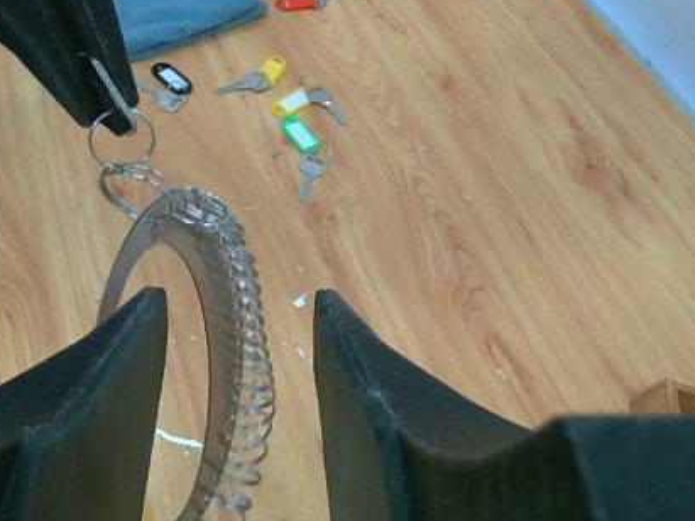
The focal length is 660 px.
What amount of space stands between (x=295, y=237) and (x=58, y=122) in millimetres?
233

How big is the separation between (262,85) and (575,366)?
365 mm

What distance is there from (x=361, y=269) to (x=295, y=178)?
10.2cm

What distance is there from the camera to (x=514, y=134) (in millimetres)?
660

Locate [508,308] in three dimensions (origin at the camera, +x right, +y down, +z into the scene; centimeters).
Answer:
(12.7, 3.8, 54.8)

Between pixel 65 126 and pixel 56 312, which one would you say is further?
pixel 65 126

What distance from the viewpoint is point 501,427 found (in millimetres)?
78

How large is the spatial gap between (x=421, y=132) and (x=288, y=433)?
1.047 feet

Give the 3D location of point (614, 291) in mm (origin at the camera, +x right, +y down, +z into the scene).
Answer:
(221, 25, 581)

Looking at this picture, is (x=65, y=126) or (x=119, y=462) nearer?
(x=119, y=462)

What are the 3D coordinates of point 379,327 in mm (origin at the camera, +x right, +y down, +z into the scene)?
(23, 50, 513)

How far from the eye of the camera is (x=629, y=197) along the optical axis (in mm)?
647

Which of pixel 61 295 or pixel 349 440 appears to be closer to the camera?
pixel 349 440

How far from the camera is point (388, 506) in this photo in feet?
0.215

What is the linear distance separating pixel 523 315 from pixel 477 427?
1.596ft

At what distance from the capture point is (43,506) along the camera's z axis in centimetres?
6.5

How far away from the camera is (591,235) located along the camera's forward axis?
61.0 centimetres

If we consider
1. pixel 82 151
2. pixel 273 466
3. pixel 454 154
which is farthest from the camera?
pixel 454 154

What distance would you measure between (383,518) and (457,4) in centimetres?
76.8

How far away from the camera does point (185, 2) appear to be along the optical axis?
62.9 centimetres

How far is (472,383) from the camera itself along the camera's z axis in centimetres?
50.6

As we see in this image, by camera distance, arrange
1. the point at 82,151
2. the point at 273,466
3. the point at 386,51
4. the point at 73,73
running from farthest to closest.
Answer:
1. the point at 386,51
2. the point at 82,151
3. the point at 273,466
4. the point at 73,73

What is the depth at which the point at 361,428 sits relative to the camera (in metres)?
0.083
